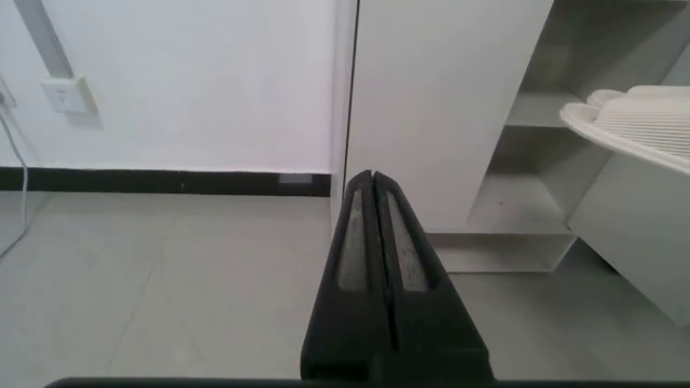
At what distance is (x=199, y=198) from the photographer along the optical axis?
58.4 cm

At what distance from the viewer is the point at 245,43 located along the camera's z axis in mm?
465

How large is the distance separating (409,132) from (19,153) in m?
0.608

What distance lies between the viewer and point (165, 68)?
480 mm

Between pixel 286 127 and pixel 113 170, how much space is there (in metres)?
0.294

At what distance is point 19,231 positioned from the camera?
517 millimetres

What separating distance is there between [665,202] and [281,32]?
1.596 feet

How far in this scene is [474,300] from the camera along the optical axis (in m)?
0.498

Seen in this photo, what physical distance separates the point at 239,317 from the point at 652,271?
19.21 inches

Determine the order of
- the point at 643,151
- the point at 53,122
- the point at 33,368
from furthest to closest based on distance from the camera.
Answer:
the point at 53,122 → the point at 33,368 → the point at 643,151

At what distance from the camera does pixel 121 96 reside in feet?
1.643

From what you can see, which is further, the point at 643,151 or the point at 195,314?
the point at 195,314

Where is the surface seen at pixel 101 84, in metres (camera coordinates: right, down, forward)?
(-0.338, -0.160, 0.488)

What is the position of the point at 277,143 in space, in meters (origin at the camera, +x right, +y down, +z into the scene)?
(-0.103, -0.087, 0.558)

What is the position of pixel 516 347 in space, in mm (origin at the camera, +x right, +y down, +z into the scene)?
(228, 195, 452)

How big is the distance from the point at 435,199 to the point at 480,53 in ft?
0.561

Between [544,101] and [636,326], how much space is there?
347 millimetres

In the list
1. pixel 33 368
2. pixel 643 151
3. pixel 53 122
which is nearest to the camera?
pixel 643 151

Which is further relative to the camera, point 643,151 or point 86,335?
point 86,335

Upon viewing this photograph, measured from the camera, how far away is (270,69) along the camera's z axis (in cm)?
48.6

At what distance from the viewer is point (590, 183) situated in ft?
1.471

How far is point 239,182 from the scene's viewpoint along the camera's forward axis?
590mm
